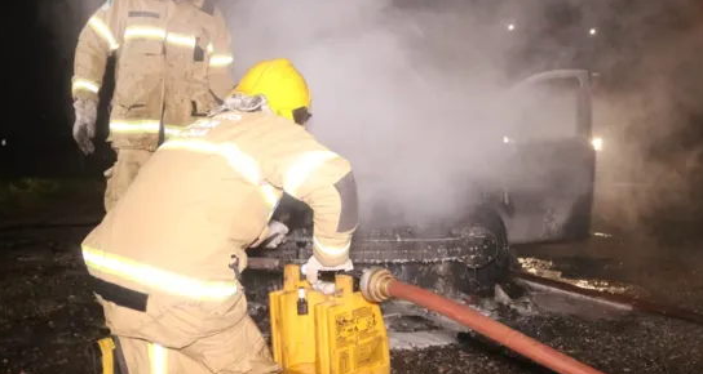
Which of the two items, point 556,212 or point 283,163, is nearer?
point 283,163

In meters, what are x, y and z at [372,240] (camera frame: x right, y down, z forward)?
(0.14, 0.35, 3.83)

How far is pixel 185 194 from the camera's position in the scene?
2.27m

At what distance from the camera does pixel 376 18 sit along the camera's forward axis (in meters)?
5.73

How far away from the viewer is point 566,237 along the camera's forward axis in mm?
5188

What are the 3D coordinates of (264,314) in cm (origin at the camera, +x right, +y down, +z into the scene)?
(-59, 86, 390)

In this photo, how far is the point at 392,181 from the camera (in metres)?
4.66

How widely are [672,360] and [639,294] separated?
1.56 metres

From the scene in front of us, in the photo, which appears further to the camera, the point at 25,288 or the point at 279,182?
the point at 25,288

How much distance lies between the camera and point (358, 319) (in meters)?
2.53

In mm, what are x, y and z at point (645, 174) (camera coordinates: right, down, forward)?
(6909, -299, 14133)

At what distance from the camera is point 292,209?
3.97 meters

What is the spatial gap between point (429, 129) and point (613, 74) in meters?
5.62

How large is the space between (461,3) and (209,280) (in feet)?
17.4

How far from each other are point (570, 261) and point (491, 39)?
2.57 meters

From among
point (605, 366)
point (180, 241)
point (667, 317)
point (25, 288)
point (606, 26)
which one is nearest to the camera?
point (180, 241)

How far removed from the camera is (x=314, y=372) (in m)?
2.49

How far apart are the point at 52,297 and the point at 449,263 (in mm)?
3128

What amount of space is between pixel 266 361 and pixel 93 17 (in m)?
2.33

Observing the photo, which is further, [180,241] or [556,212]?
[556,212]

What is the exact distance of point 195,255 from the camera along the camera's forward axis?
7.40 feet

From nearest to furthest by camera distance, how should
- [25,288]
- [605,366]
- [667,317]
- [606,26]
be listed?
[605,366]
[667,317]
[25,288]
[606,26]

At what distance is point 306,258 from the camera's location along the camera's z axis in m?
3.81
